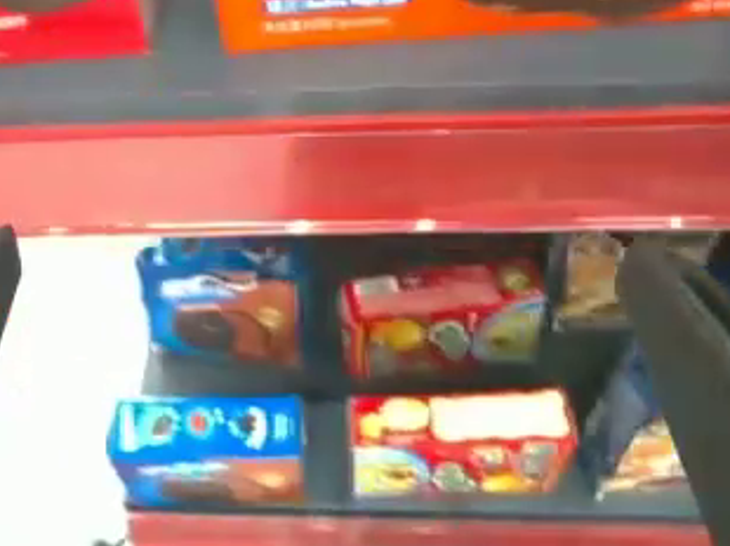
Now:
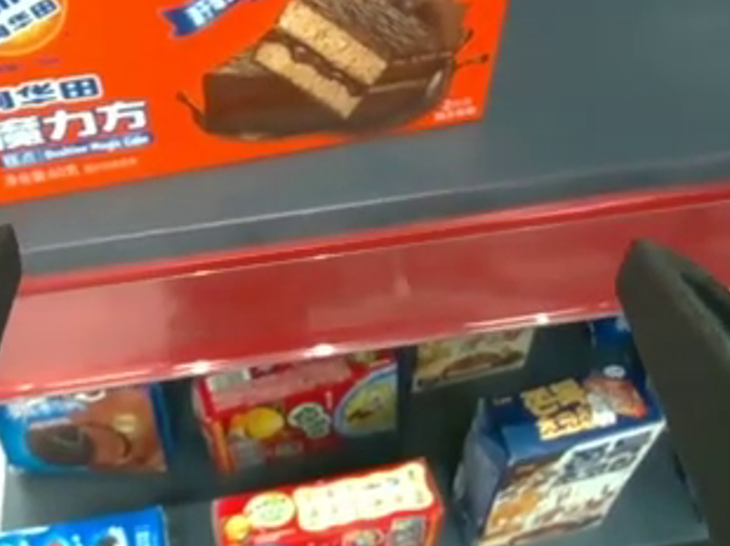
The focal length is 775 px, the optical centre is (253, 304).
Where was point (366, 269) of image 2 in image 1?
[602, 147]
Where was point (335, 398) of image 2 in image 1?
[478, 321]
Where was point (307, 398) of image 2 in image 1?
[451, 317]
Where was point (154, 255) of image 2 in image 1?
[398, 109]
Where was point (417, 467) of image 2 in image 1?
[557, 395]
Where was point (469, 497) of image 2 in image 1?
[604, 434]
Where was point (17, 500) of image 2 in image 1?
[158, 374]
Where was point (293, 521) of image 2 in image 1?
[426, 427]
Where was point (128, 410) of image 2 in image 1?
[274, 305]
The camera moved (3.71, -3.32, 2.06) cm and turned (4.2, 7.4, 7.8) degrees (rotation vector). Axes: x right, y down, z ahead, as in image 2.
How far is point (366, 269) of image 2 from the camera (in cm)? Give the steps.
Match in image 1: (602, 147)
Lens distortion: small
With the camera's turn undone = (602, 147) rotated by (-4.2, -7.4, -7.8) degrees = (465, 175)
Shift in x = 465 - 366 = 99 px
Pixels from centre = 465 - 253 = 212 px
Depth = (focal length * move right - pixels from centre * move ahead) / shift = (775 * 3.71 - 212 * 2.06) / 99 = (2875.25 - 436.72) / 99 = 2438.53 / 99 = 24.6 cm
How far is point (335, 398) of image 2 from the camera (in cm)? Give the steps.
Match in image 1: (478, 321)
Lens distortion: small
With the camera's turn undone = (478, 321) rotated by (-4.2, -7.4, -7.8) degrees = (378, 353)
Shift in y = 353 - 398 = -45 px
Pixels from centre = 353 - 304 = 49 px
Depth = (focal length * move down - pixels from centre * move ahead) / shift = (775 * (-3.32) - 49 * 2.06) / (-45) = (-2573 - 100.94) / (-45) = -2673.94 / (-45) = 59.4 cm
